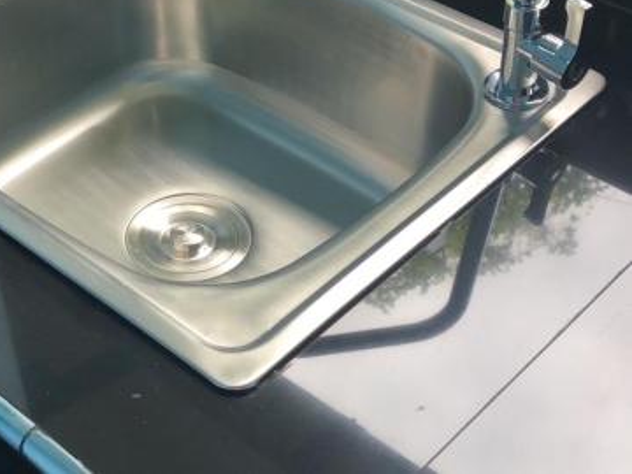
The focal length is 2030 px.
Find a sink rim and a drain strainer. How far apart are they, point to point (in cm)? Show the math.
Sink rim: at (74, 250), depth ≈ 153.4 cm
Drain strainer: at (188, 236), depth ≈ 178.1 cm
Gap in the image plane ≈ 8.6 cm
Depth gap = 178.1 − 153.4 = 24.7 cm
Total distance = √(gap in the image plane² + depth gap²) = √(8.6² + 24.7²) = 26.2 cm
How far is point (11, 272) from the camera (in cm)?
153.0
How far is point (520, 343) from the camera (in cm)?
147.1
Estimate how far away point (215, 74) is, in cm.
193.7
